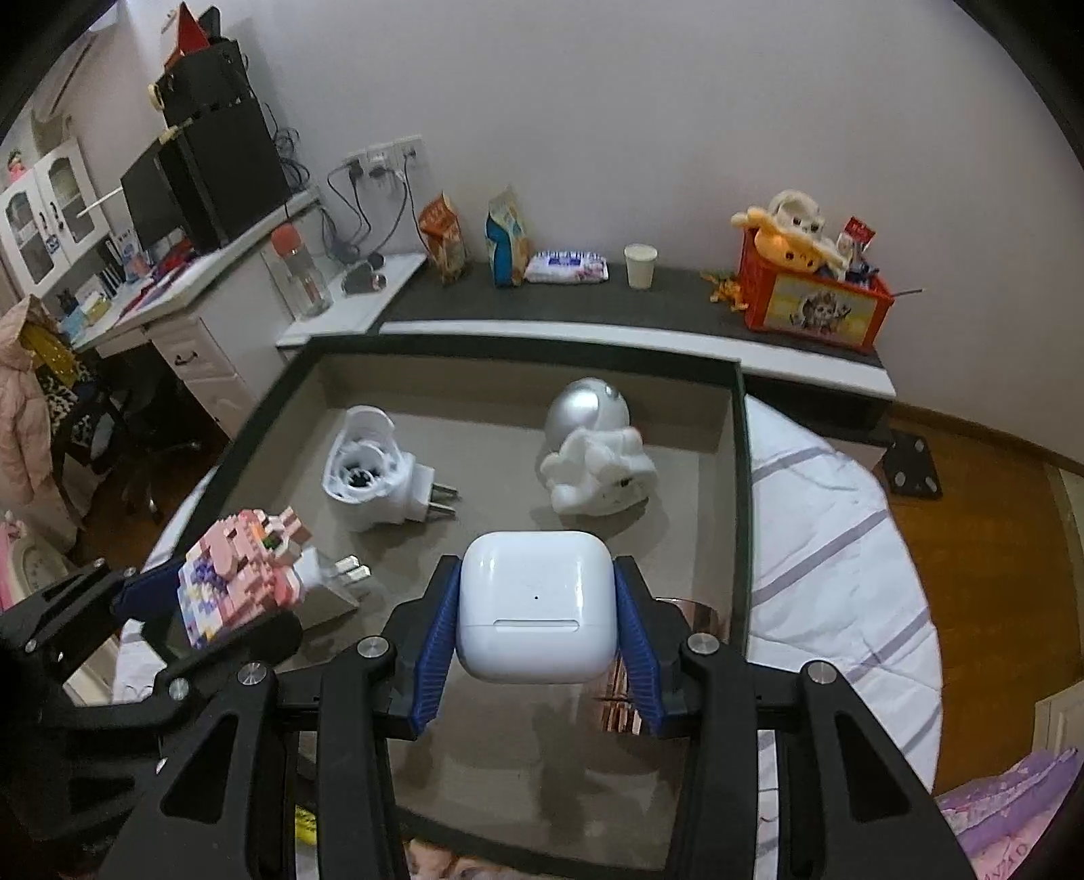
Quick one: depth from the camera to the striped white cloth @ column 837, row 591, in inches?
6.6 in, roughly.
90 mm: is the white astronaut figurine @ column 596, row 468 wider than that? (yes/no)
no
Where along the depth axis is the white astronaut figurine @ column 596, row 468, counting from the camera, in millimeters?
Estimated at 183 mm.
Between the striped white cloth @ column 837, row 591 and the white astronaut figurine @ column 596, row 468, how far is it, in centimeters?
roughly 14.6 cm
